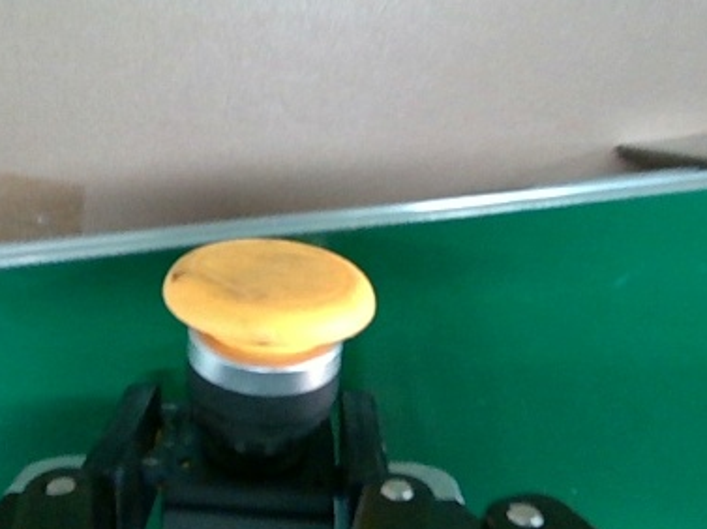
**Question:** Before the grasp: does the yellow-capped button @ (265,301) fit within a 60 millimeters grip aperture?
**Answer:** yes

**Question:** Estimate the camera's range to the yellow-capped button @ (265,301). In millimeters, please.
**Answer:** 129 millimeters

